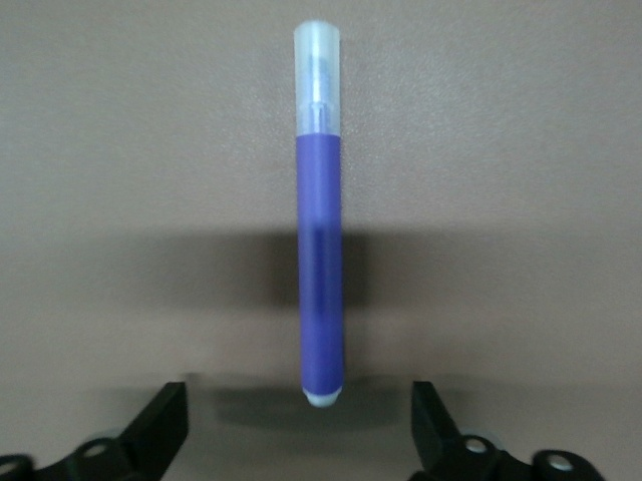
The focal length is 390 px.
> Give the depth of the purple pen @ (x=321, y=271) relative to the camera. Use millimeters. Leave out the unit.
128
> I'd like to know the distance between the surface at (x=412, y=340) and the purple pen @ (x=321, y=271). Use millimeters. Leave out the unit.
48
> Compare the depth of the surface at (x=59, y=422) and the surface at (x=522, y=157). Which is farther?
surface at (x=59, y=422)
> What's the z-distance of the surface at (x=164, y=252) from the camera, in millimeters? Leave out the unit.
146
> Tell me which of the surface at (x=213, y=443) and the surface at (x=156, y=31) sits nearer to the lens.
surface at (x=156, y=31)
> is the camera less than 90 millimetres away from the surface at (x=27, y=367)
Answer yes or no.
No
